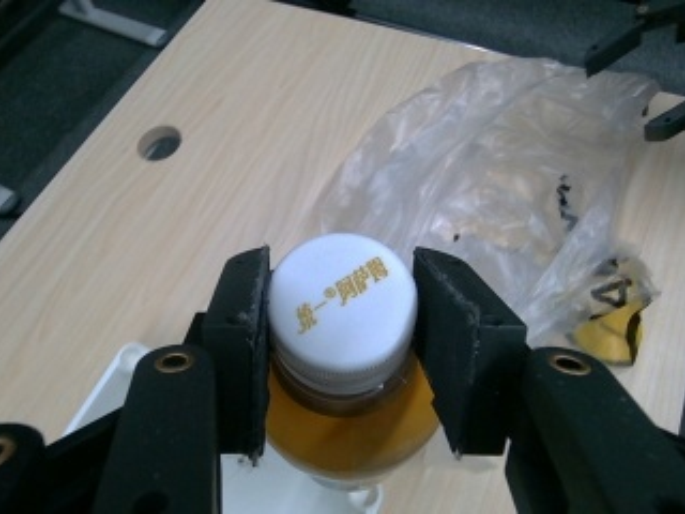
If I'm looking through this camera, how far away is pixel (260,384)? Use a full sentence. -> From the viewpoint of this photo, pixel (260,384) is 3.0 in away.
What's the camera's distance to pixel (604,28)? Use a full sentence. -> The distance between the lens and pixel (604,28) is 59.4 in.
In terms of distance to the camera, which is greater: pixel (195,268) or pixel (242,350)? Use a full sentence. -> Given pixel (195,268) and pixel (242,350), the farther one from the lens is pixel (195,268).
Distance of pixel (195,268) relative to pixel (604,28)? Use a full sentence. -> distance from pixel (604,28) to pixel (195,268) is roughly 63.4 in
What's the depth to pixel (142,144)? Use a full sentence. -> Pixel (142,144) has a depth from the camera of 19.5 in.
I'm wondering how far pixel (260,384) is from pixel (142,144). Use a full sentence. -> The distance of pixel (142,144) from pixel (260,384) is about 19.3 in.
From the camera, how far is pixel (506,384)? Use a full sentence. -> The photo places pixel (506,384) at a depth of 3.1 in.
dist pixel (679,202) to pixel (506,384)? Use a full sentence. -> The vector from pixel (679,202) to pixel (506,384) has a length of 17.7 in.
